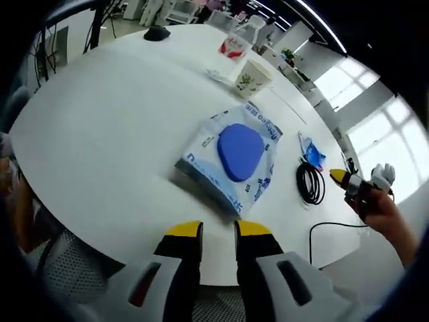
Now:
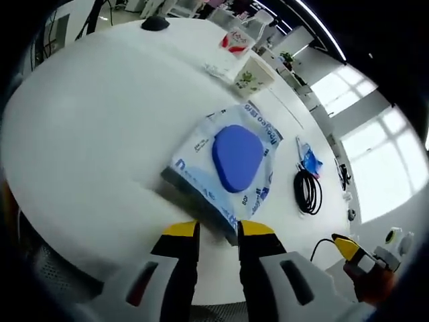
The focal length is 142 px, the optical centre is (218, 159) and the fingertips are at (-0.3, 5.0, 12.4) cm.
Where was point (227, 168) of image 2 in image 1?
[231, 161]
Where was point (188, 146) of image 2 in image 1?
[196, 143]
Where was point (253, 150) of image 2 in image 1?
[255, 145]
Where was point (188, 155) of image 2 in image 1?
[196, 151]
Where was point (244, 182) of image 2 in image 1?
[246, 172]
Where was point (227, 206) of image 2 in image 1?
[231, 193]
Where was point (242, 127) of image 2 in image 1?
[243, 125]
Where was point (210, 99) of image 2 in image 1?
[212, 102]
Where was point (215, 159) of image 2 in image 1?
[220, 153]
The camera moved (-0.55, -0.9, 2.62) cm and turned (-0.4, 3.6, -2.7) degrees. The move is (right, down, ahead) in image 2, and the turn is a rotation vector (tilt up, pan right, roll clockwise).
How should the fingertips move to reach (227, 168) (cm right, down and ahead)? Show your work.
In image 1: (231, 161)
Lens distortion: small
Corrected for the turn = (231, 161) rotated by (0.4, -3.6, 2.7) degrees = (222, 160)
Disparity in y = 160 - 168 = -8 px, too small to triangulate
Estimated depth ≈ 16.2 cm
Right of the camera = (x - centre x) × depth / focal length = (227 - 218) × 16.2 / 142 = 1.0 cm
Down from the camera = (y - centre y) × depth / focal length = (168 - 159) × 16.2 / 142 = 1.0 cm
From the fingertips = (right, down, depth) - fingertips = (1.0, 1.0, 16.2) - (-0.3, 5.0, 12.4) = (1.3, -4.0, 3.8) cm
Would the fingertips close on that exact spot? no
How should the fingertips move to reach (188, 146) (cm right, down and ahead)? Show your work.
In image 1: (196, 143)
Lens distortion: small
Corrected for the turn = (196, 143) rotated by (0.4, -3.6, 2.7) degrees = (188, 141)
Disparity in y = 141 - 146 = -5 px, too small to triangulate
Estimated depth ≈ 14.1 cm
Right of the camera = (x - centre x) × depth / focal length = (188 - 218) × 14.1 / 142 = -3.0 cm
Down from the camera = (y - centre y) × depth / focal length = (146 - 159) × 14.1 / 142 = -1.3 cm
From the fingertips = (right, down, depth) - fingertips = (-3.0, -1.3, 14.1) - (-0.3, 5.0, 12.4) = (-2.7, -6.3, 1.7) cm
Would the fingertips close on that exact spot? no
